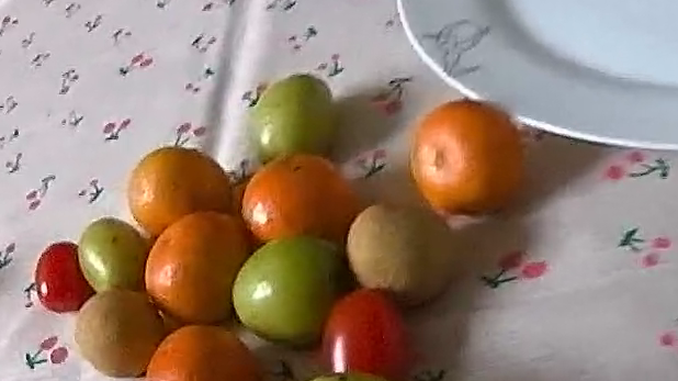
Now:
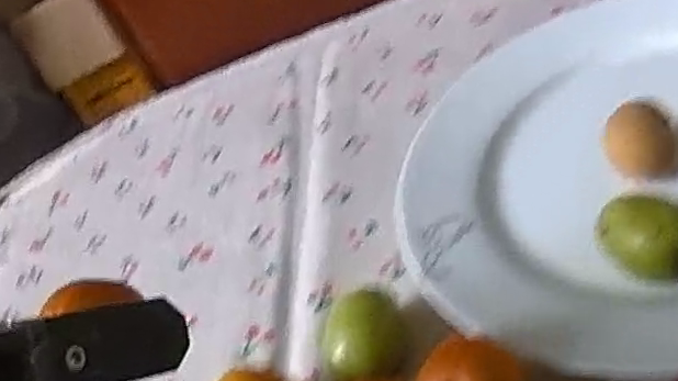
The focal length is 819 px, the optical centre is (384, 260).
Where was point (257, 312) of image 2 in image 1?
[191, 110]
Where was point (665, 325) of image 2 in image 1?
[600, 116]
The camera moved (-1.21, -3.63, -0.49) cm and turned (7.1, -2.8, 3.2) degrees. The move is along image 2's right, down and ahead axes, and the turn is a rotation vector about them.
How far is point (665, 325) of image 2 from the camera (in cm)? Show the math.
In image 1: (600, 116)
Lens distortion: too large to triangulate
Depth ≈ 23.5 cm
